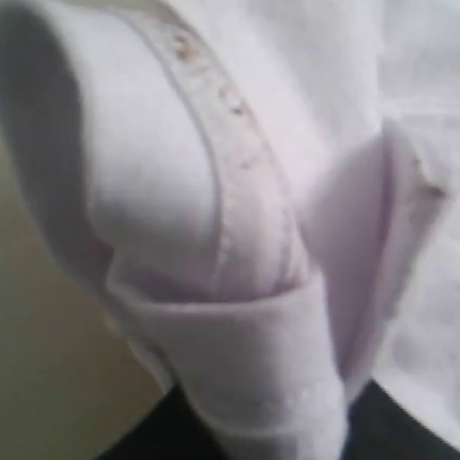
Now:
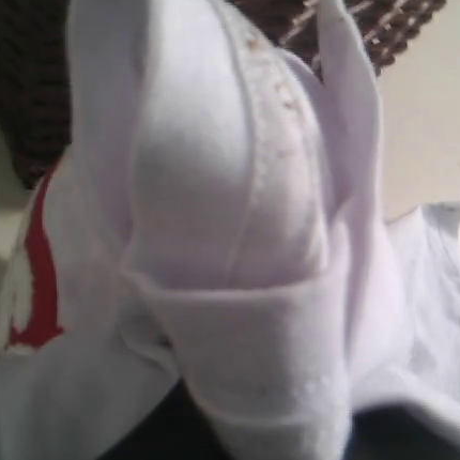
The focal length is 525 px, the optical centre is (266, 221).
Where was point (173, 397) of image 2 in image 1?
on the gripper
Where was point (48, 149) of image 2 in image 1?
out of view
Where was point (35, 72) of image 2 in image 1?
out of view
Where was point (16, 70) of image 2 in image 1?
out of view
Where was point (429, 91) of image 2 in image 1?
out of view
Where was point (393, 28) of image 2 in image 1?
out of view
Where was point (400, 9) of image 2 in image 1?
out of view
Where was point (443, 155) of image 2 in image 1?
out of view
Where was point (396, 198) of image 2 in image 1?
out of view
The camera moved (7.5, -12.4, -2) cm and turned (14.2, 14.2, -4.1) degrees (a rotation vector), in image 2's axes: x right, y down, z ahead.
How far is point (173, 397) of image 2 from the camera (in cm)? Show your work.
Same point in image 1: it moves with the camera, so can't triangulate
Depth ≈ 8.5 cm
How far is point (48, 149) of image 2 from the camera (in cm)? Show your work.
Same point in image 1: out of view, so can't triangulate
Depth ≈ 27.8 cm
